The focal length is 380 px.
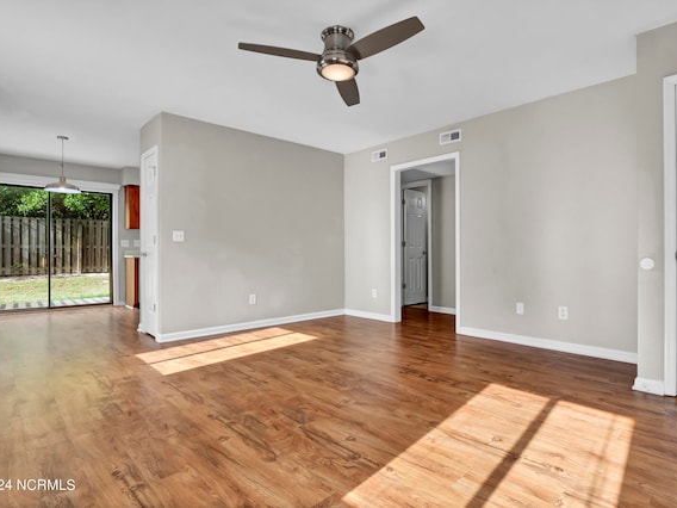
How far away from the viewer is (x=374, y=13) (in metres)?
2.53

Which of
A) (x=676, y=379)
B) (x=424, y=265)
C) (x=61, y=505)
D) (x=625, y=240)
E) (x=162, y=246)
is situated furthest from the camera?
(x=424, y=265)

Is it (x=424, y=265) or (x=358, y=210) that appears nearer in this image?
(x=358, y=210)

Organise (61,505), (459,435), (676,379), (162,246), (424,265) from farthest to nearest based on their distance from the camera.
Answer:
(424,265), (162,246), (676,379), (459,435), (61,505)

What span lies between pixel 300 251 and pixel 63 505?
4.33 metres

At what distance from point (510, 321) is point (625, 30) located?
2.80 metres

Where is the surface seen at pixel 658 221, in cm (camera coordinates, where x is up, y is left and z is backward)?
(23, -228, -263)

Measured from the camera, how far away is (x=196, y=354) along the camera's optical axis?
12.7 feet

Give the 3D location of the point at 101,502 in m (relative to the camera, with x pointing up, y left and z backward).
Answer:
(-1.00, 0.95, -1.56)

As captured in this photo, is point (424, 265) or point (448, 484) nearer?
point (448, 484)

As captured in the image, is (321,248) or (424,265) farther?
(424,265)

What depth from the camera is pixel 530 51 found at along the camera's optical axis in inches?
118

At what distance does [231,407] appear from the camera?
254 cm

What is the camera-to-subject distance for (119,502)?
5.12ft

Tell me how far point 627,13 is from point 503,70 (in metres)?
0.94

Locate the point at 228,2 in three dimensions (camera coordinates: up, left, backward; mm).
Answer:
(1612, 705, -2466)

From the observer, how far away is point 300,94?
3.85 metres

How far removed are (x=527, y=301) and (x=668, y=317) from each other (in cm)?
150

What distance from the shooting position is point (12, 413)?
8.16ft

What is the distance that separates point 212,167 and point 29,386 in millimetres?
2900

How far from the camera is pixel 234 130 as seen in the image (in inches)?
198

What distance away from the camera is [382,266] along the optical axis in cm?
570

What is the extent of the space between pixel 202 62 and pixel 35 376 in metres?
2.97
